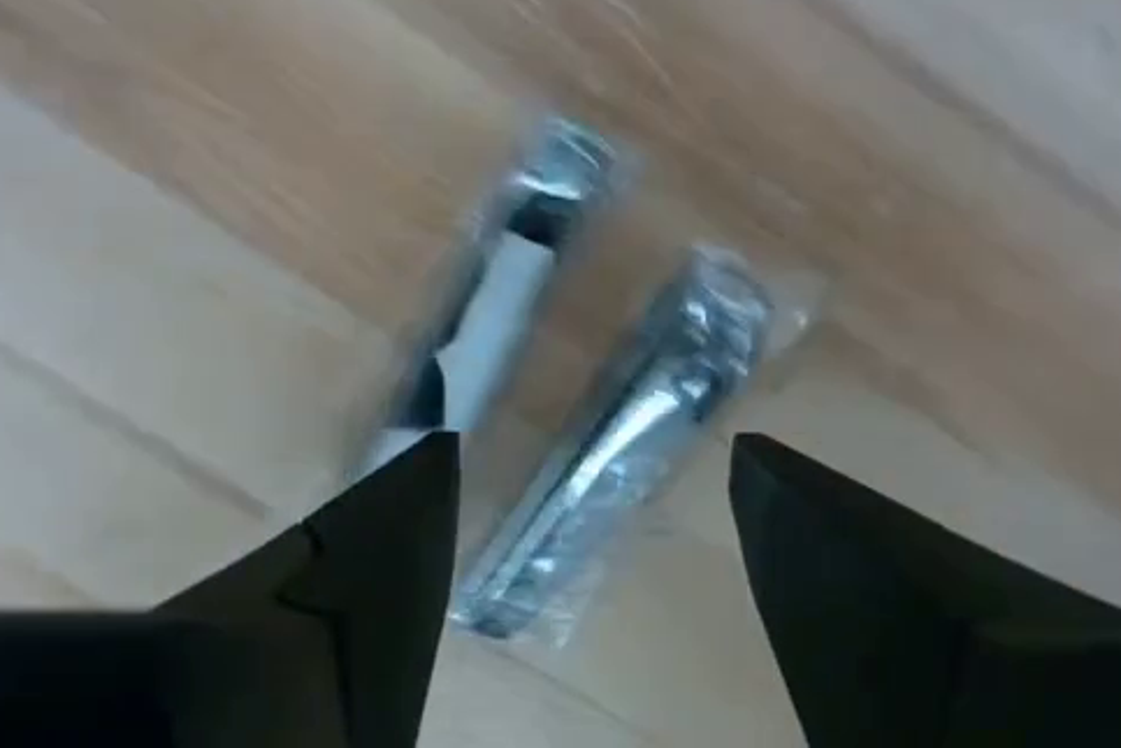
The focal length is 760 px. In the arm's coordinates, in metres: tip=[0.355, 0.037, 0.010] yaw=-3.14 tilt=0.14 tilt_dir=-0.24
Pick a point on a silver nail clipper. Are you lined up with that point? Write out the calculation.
Silver nail clipper: pixel (681, 365)
Going straight down, the gripper lands at: (603, 431)
Gap right in the image ≈ 0.011 m
Gap up in the image ≈ 0.012 m
Image right, in the arm's axes = (cos(yaw), sin(yaw)) = (cos(-3.14), sin(-3.14)) = (-1.000, -0.002)
Image up, in the arm's axes = (-sin(yaw), cos(yaw)) = (0.002, -1.000)
Move = gap right × image right + gap up × image up = 0.011 × (-1.000, -0.002) + 0.012 × (0.002, -1.000) = (-0.011, -0.012) m
New position = tip + move = (0.355, 0.037) + (-0.011, -0.012) = (0.344, 0.025) m
Length of the move = √((-0.011)² + (-0.012)²) = 0.016 m
Lined up (within 0.02 m)? 0.016 < 0.02, so yes
